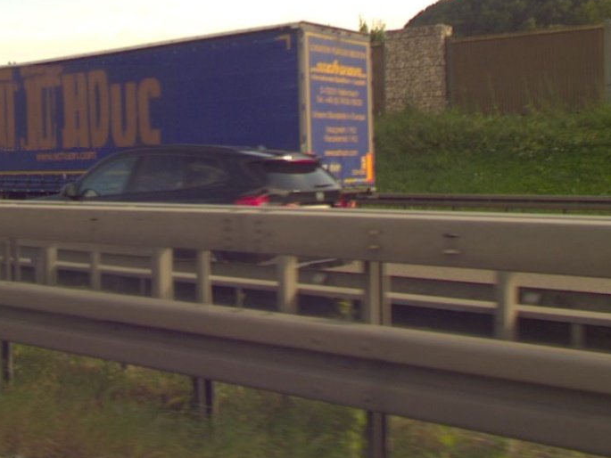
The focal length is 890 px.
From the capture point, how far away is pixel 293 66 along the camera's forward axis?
55.2 ft

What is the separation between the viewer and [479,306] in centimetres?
481

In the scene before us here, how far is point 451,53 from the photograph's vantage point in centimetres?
1775

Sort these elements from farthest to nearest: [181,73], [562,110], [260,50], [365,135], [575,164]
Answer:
[562,110]
[575,164]
[181,73]
[260,50]
[365,135]

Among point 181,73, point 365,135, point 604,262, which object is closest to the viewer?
point 604,262

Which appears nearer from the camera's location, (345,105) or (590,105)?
(345,105)

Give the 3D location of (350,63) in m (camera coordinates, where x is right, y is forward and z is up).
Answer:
(0.78, 16.16, 2.91)

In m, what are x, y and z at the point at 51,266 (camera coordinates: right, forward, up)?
(-2.00, 6.84, -0.30)

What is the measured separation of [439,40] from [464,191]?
34.5ft

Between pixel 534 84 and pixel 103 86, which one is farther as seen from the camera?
pixel 534 84

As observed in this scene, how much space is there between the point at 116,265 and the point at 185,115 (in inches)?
497

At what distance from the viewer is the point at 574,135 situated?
2621 centimetres

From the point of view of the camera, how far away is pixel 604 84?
1100 inches

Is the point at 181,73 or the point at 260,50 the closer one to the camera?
the point at 260,50

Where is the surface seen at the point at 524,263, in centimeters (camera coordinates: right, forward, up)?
(77, 335, -11)

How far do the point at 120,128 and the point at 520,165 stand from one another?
12137mm

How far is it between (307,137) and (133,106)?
4645mm

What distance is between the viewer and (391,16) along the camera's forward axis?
15651 mm

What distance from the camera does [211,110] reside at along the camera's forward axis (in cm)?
1799

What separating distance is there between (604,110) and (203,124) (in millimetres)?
13586

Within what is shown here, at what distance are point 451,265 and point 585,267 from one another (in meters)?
0.48

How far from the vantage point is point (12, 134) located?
2168cm

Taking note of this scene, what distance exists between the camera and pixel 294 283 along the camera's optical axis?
5.86m
